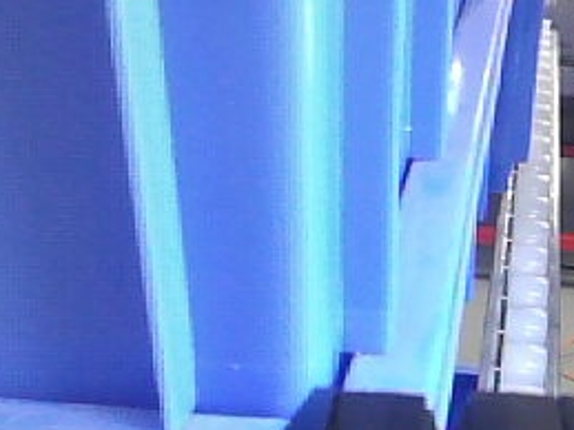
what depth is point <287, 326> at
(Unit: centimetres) 19.9 centimeters
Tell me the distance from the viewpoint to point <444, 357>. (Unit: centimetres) 27.3 centimeters
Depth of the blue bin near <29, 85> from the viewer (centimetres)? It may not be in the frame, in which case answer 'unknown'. 17.9 centimeters
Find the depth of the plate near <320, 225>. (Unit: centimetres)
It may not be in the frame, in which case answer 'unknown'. unknown
